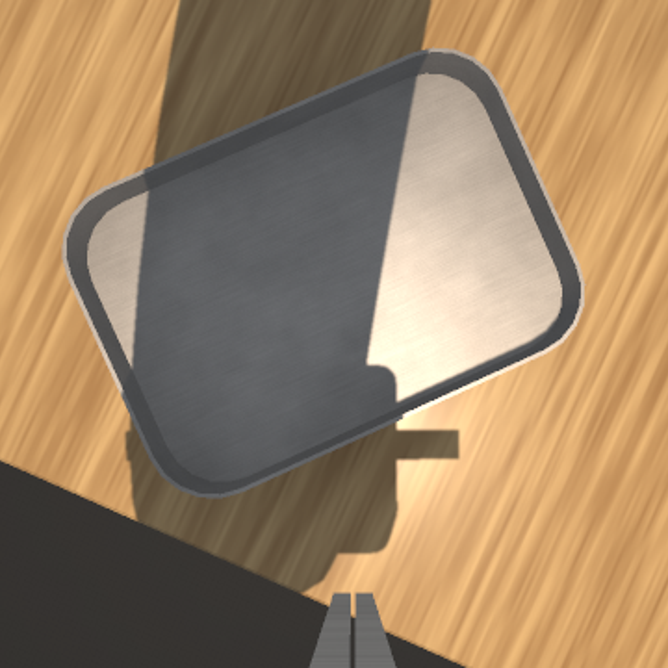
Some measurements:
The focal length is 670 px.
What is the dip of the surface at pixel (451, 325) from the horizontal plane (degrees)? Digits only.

0

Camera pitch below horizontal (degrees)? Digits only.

90

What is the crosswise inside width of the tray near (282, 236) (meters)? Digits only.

0.15

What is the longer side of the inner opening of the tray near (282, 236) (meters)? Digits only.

0.21

